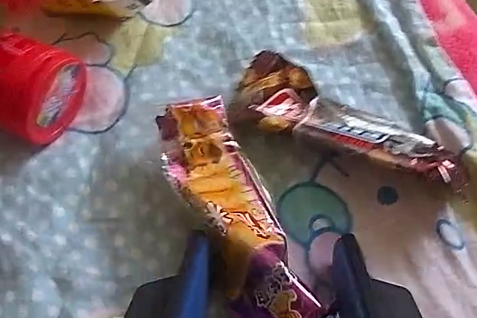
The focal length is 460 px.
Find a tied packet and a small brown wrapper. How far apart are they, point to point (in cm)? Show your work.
Tied packet: at (278, 316), depth ~ 10.3 cm
Small brown wrapper: at (278, 97), depth ~ 14.7 cm
Difference in the image plane ~ 5.5 cm
Depth difference = 14.7 - 10.3 = 4.4 cm
Straight-line distance = sqrt(difference in the image plane**2 + depth difference**2) = sqrt(5.5**2 + 4.4**2) = 7.0 cm
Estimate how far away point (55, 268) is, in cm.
12.2
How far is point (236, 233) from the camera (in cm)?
10.9
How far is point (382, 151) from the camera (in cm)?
13.4
